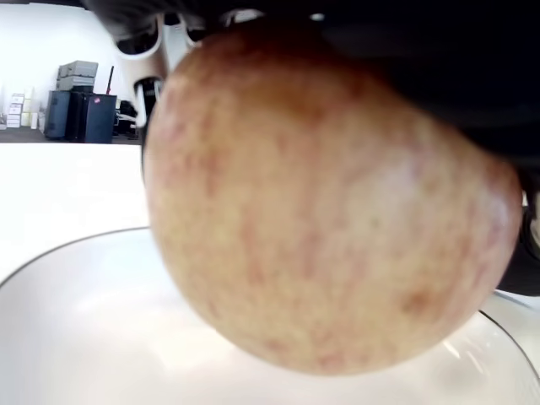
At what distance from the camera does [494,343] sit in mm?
159

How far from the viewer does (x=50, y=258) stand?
0.103 m

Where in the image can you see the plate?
(77,338)

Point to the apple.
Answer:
(321, 203)
